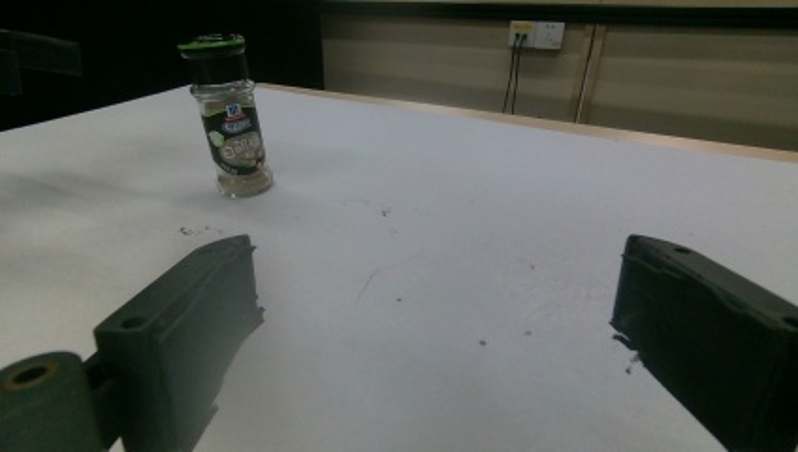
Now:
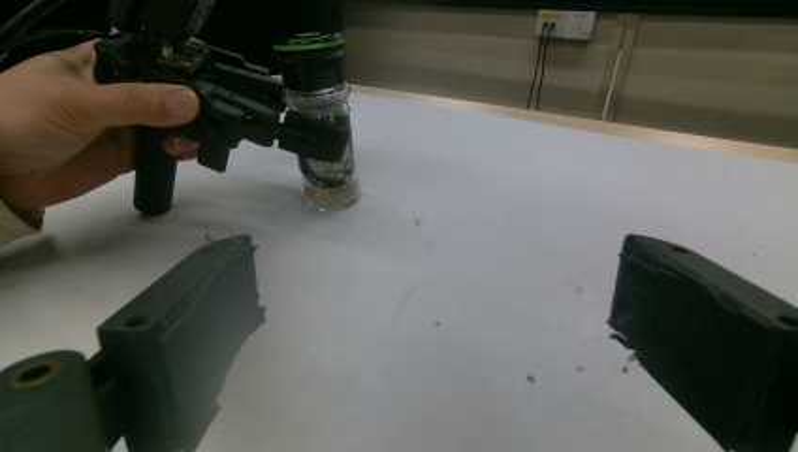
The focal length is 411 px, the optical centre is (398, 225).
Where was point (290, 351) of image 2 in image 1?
[259, 327]
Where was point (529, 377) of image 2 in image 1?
[482, 342]
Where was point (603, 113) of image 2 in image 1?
[576, 118]
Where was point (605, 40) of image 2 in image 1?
[574, 50]
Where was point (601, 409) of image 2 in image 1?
[545, 366]
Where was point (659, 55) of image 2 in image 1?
[626, 64]
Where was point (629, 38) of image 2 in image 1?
[597, 48]
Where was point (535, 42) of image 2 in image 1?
[508, 52]
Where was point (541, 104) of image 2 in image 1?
[515, 110]
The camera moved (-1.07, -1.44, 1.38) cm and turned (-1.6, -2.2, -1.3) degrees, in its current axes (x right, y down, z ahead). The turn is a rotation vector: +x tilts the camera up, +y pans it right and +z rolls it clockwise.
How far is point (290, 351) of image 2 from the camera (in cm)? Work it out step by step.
Same point in image 1: (259, 327)
Lens distortion: small
Corrected for the turn = (259, 327) rotated by (1.6, 2.2, 1.3) degrees = (275, 311)
Disparity in y = 311 - 351 = -40 px
Pixels from centre = 311 - 225 = 86 px
Depth = (focal length * move down - pixels from centre * move ahead) / disparity = (411 * (-1.44) - 86 * 1.38) / (-40) = (-591.84 - 118.68) / (-40) = -710.52 / (-40) = 17.8 cm
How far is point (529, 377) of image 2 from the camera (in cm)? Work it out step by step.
Same point in image 1: (482, 342)
Lens distortion: small
Corrected for the turn = (482, 342) rotated by (1.6, 2.2, 1.3) degrees = (495, 333)
Disparity in y = 333 - 377 = -44 px
Pixels from centre = 333 - 225 = 108 px
Depth = (focal length * move down - pixels from centre * move ahead) / disparity = (411 * (-1.44) - 108 * 1.38) / (-44) = (-591.84 - 149.04) / (-44) = -740.88 / (-44) = 16.8 cm
